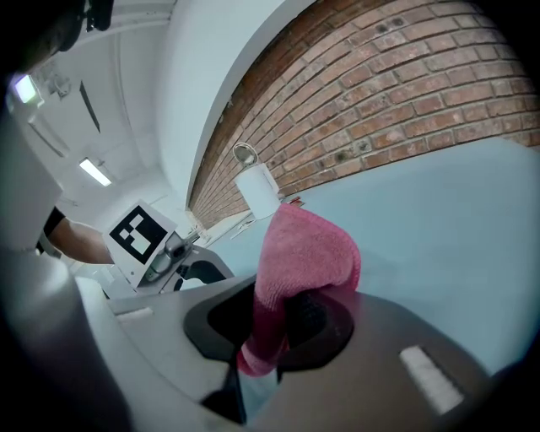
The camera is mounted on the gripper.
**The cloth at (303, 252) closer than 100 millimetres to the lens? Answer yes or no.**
Yes.

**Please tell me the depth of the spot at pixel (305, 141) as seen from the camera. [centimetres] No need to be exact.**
50 centimetres.

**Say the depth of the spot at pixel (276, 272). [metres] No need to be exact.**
0.08 metres.

